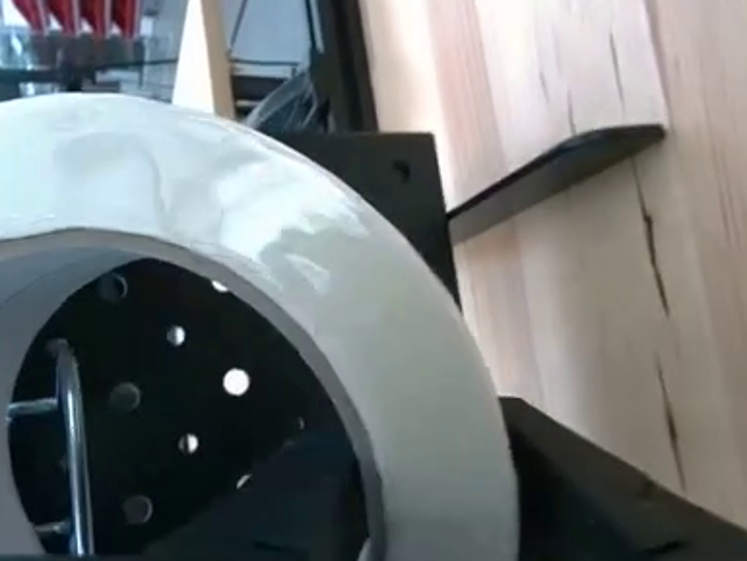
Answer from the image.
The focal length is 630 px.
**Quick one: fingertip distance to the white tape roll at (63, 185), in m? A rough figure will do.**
0.07 m

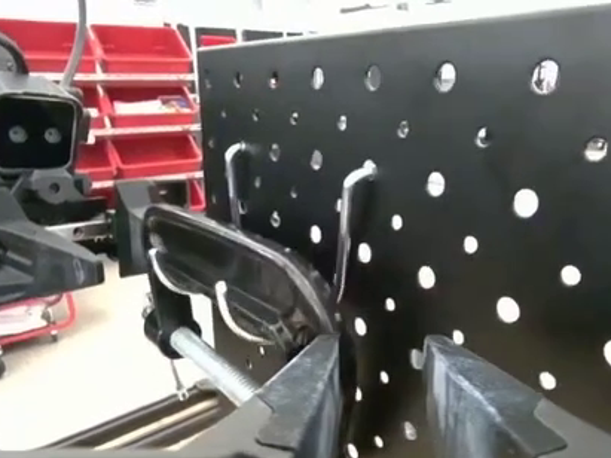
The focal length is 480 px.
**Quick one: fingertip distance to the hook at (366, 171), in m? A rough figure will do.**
0.05 m

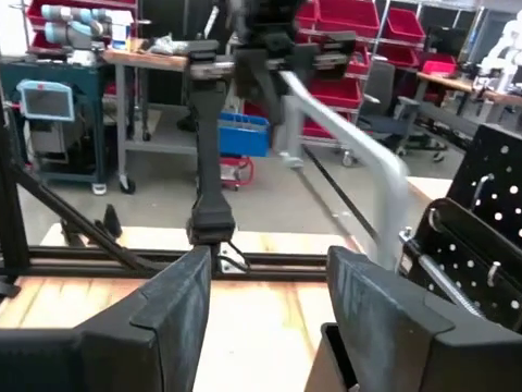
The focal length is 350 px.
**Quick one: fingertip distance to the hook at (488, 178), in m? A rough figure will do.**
0.30 m

